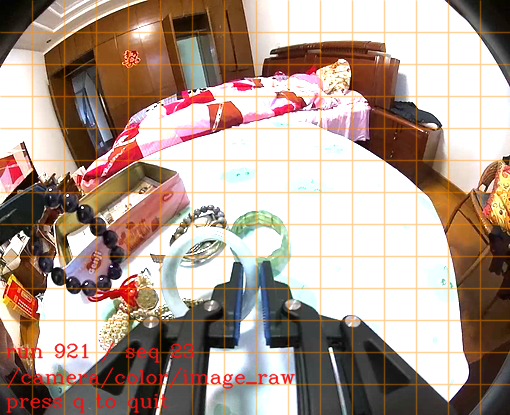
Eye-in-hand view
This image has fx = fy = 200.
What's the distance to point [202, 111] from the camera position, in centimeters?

90.6

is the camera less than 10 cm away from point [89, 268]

no

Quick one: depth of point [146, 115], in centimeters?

141.5

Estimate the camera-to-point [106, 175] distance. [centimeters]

77.7

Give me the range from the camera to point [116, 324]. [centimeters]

13.2

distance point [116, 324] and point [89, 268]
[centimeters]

7.3

